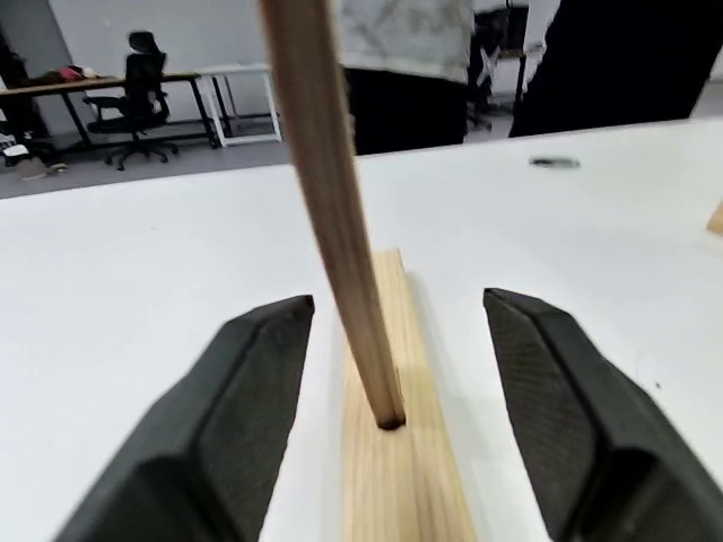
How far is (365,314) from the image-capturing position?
0.279 ft

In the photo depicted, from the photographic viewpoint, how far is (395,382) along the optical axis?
0.370 ft

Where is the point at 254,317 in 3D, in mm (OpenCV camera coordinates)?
(-27, 6, 75)

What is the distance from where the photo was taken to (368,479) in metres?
0.114

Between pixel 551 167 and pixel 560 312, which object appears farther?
pixel 551 167

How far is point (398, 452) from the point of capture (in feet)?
0.392

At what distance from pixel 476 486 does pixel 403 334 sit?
6.9cm

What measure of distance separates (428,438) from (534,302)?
69 millimetres

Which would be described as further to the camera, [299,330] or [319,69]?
[299,330]

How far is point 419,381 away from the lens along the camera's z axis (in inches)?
5.64

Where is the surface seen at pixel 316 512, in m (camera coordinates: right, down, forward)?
(-0.021, 0.080, 0.122)

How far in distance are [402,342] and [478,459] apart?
0.189 ft

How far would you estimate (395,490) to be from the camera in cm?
11.0

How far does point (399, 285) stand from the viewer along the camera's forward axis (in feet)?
0.676

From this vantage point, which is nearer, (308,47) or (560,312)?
(308,47)

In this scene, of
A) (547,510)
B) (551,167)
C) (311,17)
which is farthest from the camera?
(551,167)

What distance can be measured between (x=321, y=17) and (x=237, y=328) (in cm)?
5.6

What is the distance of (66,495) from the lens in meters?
0.135

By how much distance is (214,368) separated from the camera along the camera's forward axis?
0.060m

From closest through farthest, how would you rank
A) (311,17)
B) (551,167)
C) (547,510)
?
1. (311,17)
2. (547,510)
3. (551,167)

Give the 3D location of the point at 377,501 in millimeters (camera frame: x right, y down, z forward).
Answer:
(1, 67, 108)
